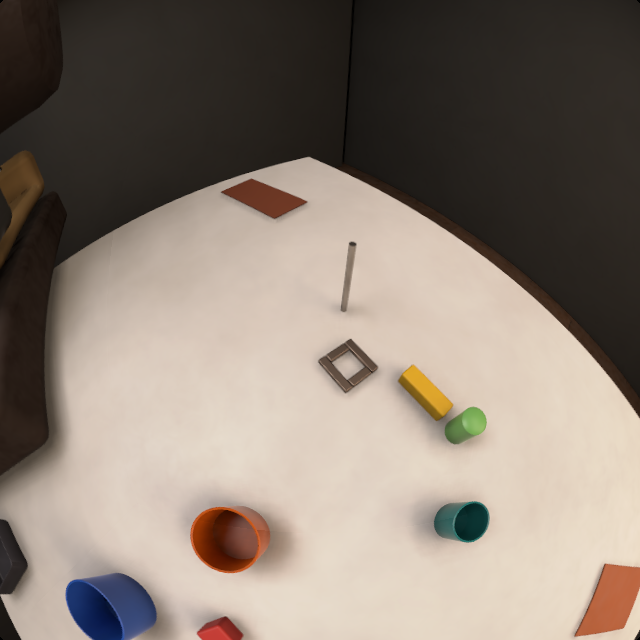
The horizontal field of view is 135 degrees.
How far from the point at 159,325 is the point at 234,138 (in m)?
2.005

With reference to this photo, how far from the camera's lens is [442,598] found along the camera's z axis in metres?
0.173

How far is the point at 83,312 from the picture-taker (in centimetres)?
41.3

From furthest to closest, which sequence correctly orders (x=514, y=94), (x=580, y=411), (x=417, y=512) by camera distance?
(x=514, y=94) → (x=580, y=411) → (x=417, y=512)

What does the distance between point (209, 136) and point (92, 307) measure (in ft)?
6.009

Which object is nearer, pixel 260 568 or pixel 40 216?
pixel 260 568

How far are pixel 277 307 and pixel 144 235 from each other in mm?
443

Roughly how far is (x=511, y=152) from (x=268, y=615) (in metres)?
2.287

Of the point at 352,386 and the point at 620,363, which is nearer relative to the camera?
the point at 352,386

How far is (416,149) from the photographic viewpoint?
189.1 centimetres

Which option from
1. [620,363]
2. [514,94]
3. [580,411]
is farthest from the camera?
[620,363]

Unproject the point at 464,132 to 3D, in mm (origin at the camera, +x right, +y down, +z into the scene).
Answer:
(1066, -1383, 1465)

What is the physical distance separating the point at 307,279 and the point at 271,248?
115mm

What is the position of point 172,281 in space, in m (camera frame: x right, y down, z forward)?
(-0.282, -0.074, 0.463)

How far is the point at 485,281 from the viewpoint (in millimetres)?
487

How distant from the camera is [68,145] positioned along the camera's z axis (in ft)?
3.056

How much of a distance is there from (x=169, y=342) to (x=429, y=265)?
0.494 meters

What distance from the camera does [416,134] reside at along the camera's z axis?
1.798 metres

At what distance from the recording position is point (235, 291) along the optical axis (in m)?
0.449

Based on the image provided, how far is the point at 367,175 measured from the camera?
2.482 m

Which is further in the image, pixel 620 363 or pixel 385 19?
pixel 385 19

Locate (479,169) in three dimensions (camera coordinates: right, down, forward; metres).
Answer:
(1.183, -1.116, 1.553)

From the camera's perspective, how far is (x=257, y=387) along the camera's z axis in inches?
13.64
